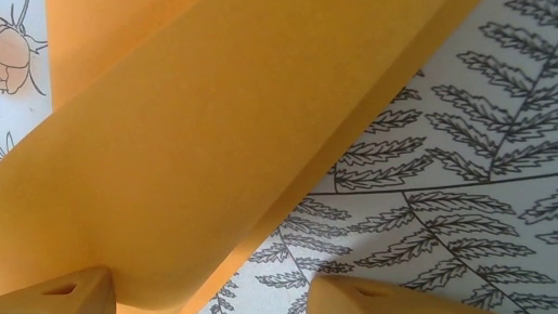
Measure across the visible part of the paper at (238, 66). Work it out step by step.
Real size ≈ 3.7 cm
Endpoints: (184, 13), (333, 159)
Size in the image = sqrt((333 - 184)^2 + (159 - 13)^2) = 209 px
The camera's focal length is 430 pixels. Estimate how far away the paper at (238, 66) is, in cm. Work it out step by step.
Distance = focal length * real size / size in the image = 430 * 3.7 / 209 = 7.6 cm
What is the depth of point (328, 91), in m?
0.067
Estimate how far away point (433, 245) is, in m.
0.075
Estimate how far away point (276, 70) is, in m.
0.068
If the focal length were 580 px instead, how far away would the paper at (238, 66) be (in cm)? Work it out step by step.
Distance = focal length * real size / size in the image = 580 * 3.7 / 209 = 10.3 cm
